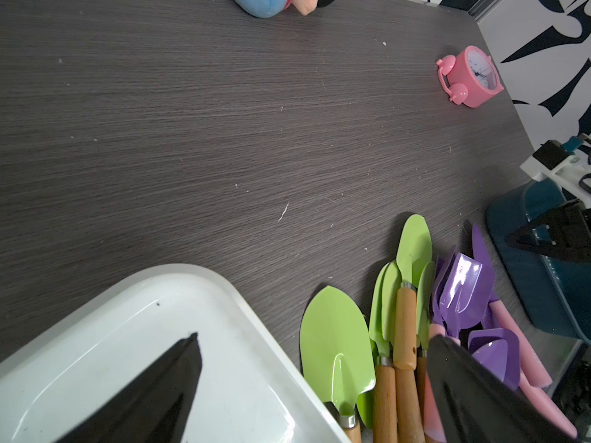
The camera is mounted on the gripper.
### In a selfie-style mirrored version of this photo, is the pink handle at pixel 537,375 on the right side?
no

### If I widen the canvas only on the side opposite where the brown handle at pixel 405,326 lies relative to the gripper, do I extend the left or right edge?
left

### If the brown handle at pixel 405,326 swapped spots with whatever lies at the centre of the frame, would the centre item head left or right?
right

